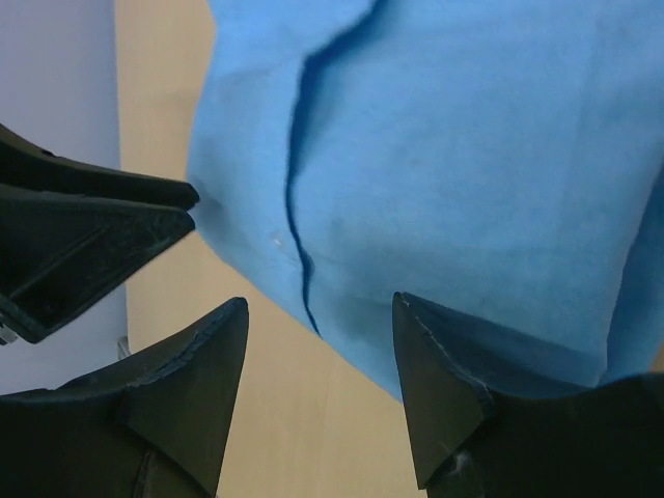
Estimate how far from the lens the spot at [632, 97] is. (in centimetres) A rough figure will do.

Close to 12 centimetres.

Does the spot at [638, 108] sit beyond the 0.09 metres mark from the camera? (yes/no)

Yes.

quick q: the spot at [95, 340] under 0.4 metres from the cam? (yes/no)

No.

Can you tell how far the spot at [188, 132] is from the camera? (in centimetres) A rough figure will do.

Roughly 41 centimetres.

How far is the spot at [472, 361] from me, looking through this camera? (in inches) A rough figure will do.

Maybe 3 inches.

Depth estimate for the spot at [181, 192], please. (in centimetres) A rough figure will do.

Roughly 23 centimetres.

